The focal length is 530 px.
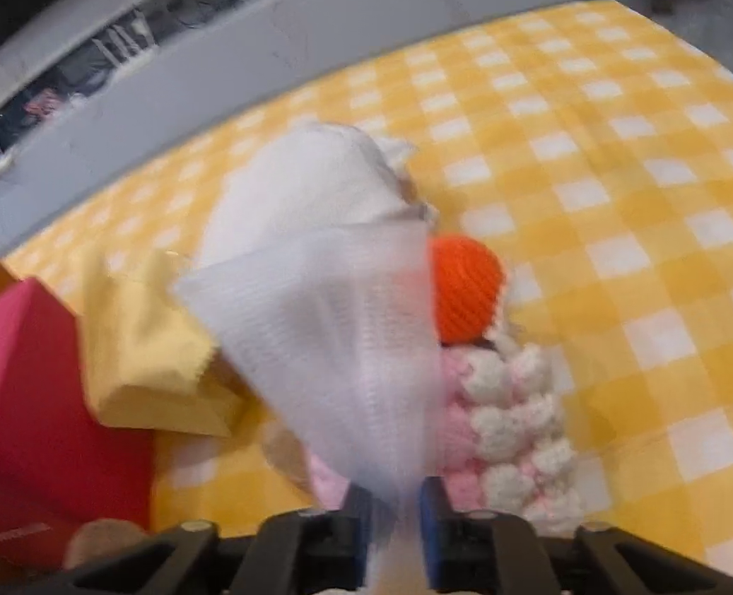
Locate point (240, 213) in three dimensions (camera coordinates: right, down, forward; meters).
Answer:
(-0.064, -0.044, 0.262)

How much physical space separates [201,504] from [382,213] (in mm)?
169

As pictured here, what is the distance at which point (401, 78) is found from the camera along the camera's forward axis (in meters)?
0.456

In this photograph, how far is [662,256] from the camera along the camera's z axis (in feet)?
0.787

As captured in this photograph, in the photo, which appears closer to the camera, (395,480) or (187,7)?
(395,480)

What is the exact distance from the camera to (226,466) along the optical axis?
0.834 ft

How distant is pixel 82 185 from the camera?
168.7cm

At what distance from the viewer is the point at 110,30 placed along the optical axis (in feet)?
4.884

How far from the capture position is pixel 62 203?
67.79 inches

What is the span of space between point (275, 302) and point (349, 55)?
1.572 m

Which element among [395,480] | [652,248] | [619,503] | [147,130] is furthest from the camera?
[147,130]

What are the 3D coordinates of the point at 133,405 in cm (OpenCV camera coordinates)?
(-11.4, 5.0, 23.5)

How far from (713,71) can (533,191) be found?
0.214 m

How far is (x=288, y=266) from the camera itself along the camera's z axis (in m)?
0.132

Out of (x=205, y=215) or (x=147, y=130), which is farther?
(x=147, y=130)

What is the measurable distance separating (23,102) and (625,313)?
7.154 ft

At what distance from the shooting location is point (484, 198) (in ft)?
1.021

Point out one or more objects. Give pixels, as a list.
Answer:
- white mesh cloth (332,340)
- pink knit (501,424)
